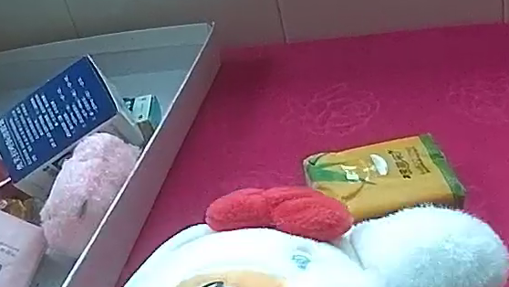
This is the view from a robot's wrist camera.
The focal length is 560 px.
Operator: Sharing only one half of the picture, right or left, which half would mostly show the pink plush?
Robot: left
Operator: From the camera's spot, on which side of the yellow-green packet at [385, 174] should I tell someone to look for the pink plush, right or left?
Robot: left
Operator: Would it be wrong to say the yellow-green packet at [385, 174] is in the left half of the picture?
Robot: yes
